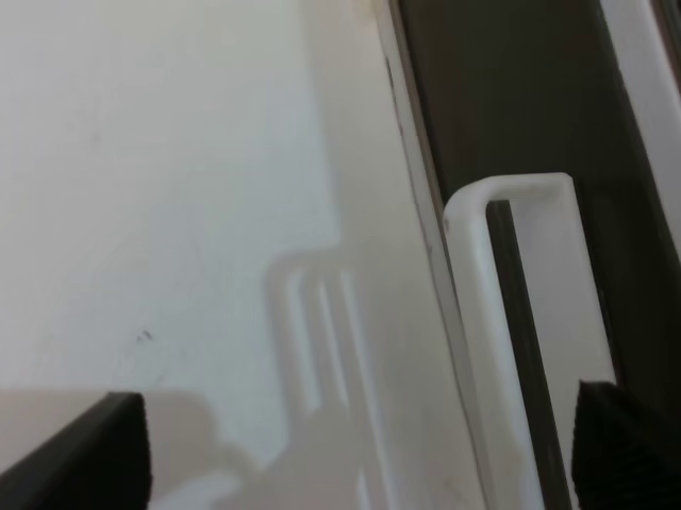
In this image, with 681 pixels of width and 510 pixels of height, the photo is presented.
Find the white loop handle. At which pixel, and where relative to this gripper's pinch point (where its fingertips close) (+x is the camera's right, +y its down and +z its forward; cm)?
[466, 308], offset (2.3, -2.0, 1.8)

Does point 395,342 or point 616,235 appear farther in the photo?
point 395,342

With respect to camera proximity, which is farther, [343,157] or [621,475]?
[343,157]

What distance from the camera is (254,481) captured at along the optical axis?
6.65 inches

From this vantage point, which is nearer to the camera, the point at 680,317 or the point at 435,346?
the point at 680,317

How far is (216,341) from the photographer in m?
0.173

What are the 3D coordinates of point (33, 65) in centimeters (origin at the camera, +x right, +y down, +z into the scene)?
(-8.0, -5.1, 16.9)

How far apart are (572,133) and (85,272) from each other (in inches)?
4.89

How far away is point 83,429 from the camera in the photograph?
0.100 metres

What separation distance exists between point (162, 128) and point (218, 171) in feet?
0.063

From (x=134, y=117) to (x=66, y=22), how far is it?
31 mm

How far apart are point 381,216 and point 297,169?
3.0 centimetres

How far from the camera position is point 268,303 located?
7.11 inches

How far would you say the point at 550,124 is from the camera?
0.157m

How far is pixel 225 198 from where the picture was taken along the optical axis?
0.597 feet

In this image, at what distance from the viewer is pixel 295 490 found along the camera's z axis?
17.3 centimetres

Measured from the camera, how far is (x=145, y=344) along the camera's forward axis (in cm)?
16.6

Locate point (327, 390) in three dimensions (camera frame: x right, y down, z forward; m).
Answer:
(-0.003, 0.037, 0.182)
